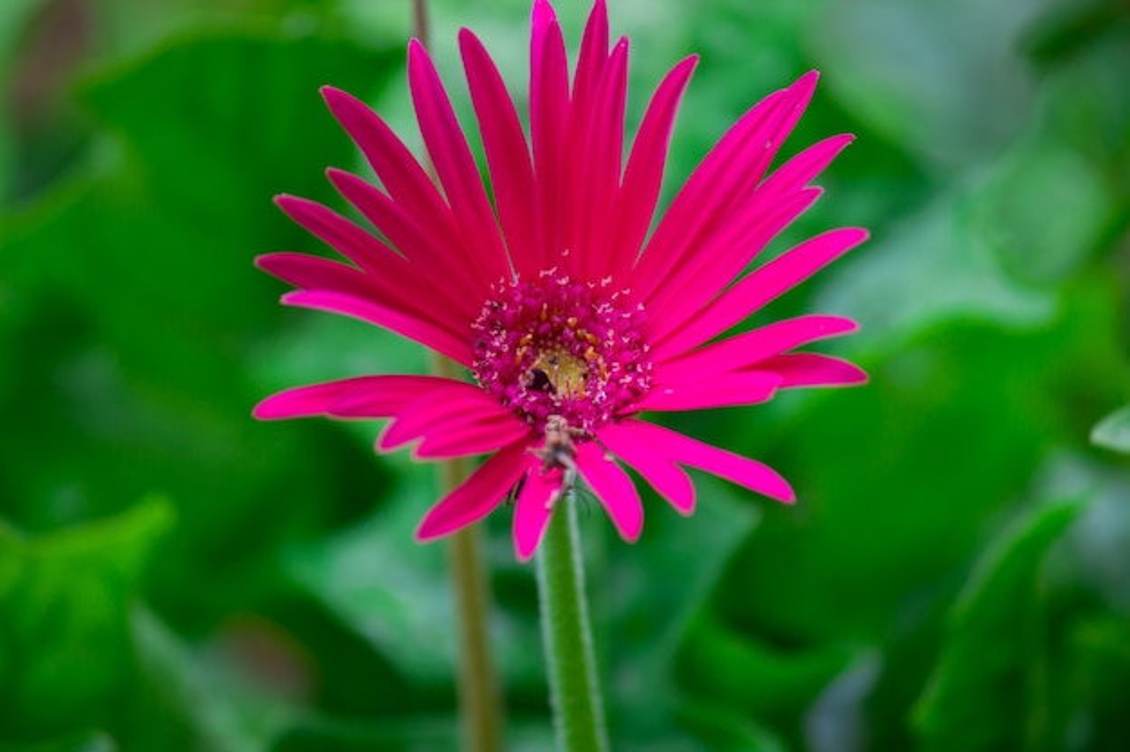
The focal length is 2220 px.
What's the camera depth reading for pixel x=555, y=134 (inches)? Answer in JSON.
=> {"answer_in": 11.5}
Quick one: depth of pixel x=910, y=471 (inches)? Answer in JSON.
=> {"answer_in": 16.6}
Kindly provide the distance between the pink petal near x=504, y=154 and pixel x=910, y=471. [inches] Answer in JSON.
=> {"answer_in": 6.0}
Which has the larger depth value, pixel x=1004, y=412 or the pink petal near x=504, y=154? Answer in JSON.
=> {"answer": "pixel x=1004, y=412"}
Work out how far the dark pink disc florets is from the camera's viewpoint. [inches] Answer in JSON.
=> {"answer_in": 12.7}
